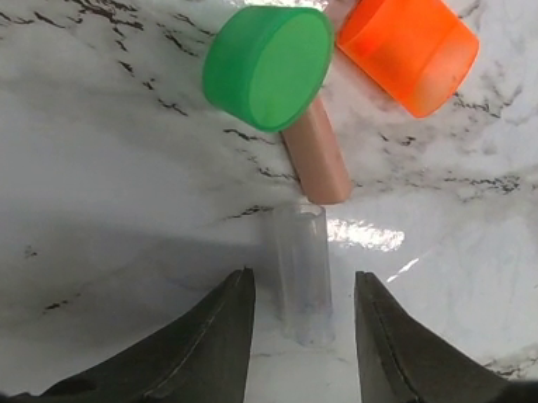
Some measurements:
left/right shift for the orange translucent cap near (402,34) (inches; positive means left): -1.0
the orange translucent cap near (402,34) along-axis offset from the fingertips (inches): 1.5
